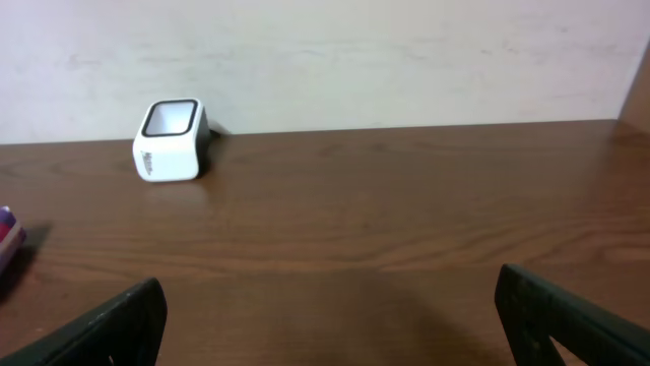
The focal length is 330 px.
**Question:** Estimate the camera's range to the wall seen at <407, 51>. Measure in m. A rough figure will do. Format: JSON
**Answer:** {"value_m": 0.54}

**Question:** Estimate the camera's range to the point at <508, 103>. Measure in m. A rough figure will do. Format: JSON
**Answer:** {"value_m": 0.59}

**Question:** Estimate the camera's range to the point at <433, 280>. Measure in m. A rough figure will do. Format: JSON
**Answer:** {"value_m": 0.31}

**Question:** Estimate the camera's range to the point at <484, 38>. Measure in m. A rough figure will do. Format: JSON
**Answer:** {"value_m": 0.53}

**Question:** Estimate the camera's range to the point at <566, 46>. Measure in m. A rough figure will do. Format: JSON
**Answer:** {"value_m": 0.54}

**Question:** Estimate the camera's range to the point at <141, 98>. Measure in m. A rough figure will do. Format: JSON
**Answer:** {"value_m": 0.58}

